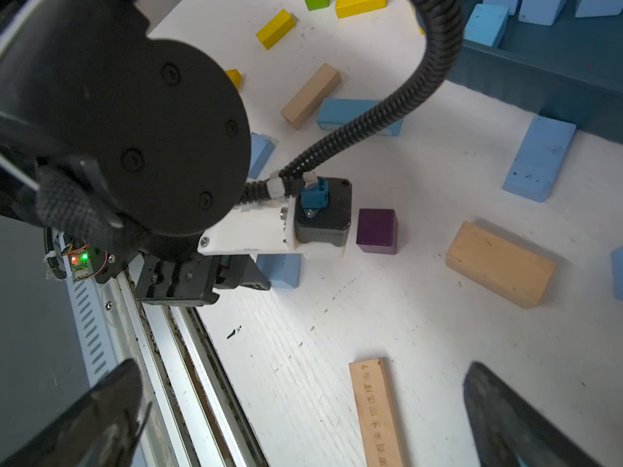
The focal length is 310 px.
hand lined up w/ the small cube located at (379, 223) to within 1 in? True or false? False
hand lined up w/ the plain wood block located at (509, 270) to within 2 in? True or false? False
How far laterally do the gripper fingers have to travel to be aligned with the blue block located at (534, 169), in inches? Right by 6.9 in
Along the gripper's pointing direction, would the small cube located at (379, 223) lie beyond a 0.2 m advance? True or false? False
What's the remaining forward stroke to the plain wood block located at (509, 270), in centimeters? Approximately 10.5 cm
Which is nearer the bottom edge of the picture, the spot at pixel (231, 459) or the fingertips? The spot at pixel (231, 459)
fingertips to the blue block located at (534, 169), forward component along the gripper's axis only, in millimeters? Approximately 162 mm
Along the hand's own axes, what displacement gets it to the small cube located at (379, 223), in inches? Right by 2.4 in, then down by 1.4 in, then forward by 6.1 in
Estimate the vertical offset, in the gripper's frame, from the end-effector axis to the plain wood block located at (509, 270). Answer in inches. Down by 1.6 in
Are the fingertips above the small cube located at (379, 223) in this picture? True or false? False
